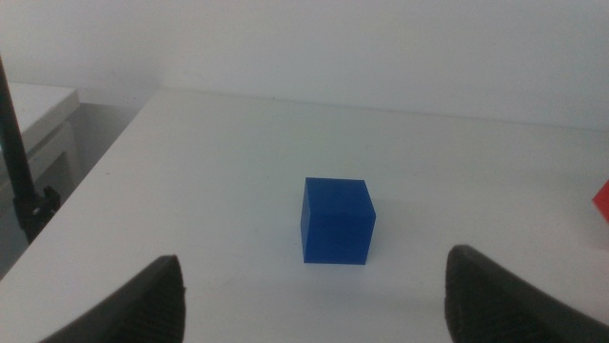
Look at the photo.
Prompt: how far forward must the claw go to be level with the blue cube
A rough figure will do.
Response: That'd be 18cm.

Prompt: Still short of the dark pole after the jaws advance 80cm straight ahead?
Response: No

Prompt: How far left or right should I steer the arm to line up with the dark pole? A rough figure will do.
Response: 29cm left, more or less.

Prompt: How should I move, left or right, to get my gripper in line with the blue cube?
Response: Confirmed: right.

